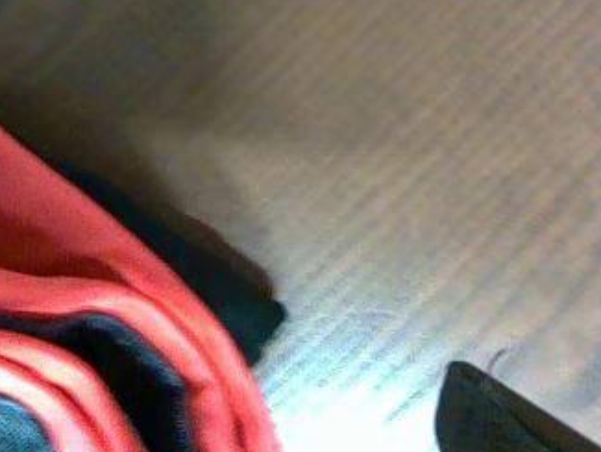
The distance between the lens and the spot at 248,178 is 17.7 cm.
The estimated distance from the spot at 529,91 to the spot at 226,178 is 9.2 cm.
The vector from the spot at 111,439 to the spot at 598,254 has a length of 15.0 cm.
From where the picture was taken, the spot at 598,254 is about 19.7 cm away.
